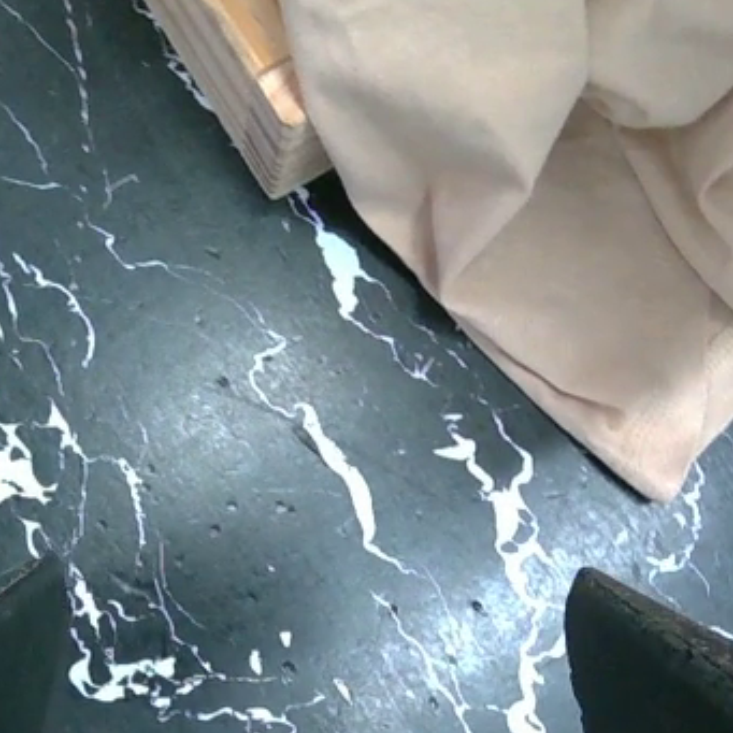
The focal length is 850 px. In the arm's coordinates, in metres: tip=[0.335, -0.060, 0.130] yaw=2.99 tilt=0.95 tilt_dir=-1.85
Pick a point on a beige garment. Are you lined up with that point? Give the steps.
Beige garment: at (635, 162)
Going straight down, the gripper lands at: (252, 566)
Gap right in the image: about 0.123 m
Gap up in the image: about 0.132 m
Image right, in the arm's axes = (cos(yaw), sin(yaw)) = (cos(2.99), sin(2.99)) = (-0.989, 0.151)
Image up, in the arm's axes = (-sin(yaw), cos(yaw)) = (-0.151, -0.989)
Move = gap right * image right + gap up * image up = 0.123 * (-0.989, 0.151) + 0.132 * (-0.151, -0.989) = (-0.142, -0.112) m
Target = tip + move = (0.335, -0.060) + (-0.142, -0.112) = (0.193, -0.172) m
Distance to move = sqrt((-0.142)^2 + (-0.112)^2) = 0.181 m
Lined up (within 0.02 m)? 0.181 >= 0.02, so no
